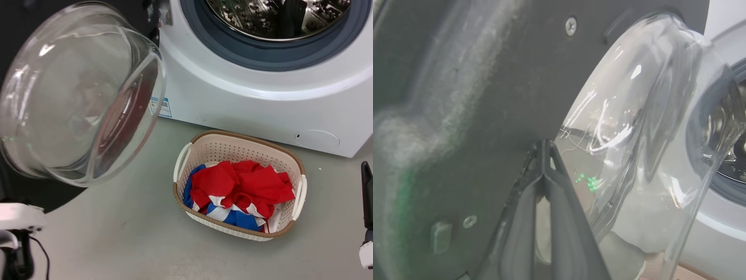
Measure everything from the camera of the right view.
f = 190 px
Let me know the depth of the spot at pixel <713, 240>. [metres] 0.49 metres
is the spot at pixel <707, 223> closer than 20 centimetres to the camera nope
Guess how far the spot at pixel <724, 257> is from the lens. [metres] 0.50 metres
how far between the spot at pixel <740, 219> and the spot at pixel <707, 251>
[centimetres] 13 centimetres
